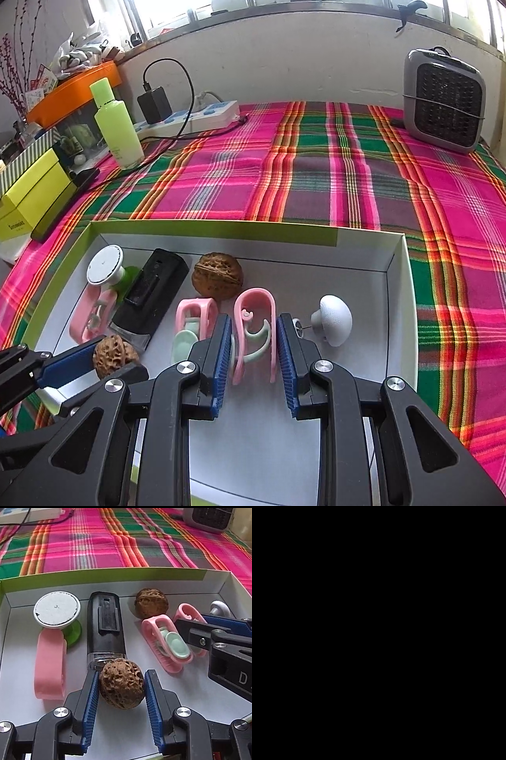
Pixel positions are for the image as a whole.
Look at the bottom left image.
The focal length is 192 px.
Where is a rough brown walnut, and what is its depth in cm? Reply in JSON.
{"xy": [121, 687], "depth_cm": 10.5}
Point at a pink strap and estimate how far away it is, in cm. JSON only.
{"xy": [50, 665], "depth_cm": 11.1}
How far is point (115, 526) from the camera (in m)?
0.314
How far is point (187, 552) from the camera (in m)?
0.276
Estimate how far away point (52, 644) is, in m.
0.120
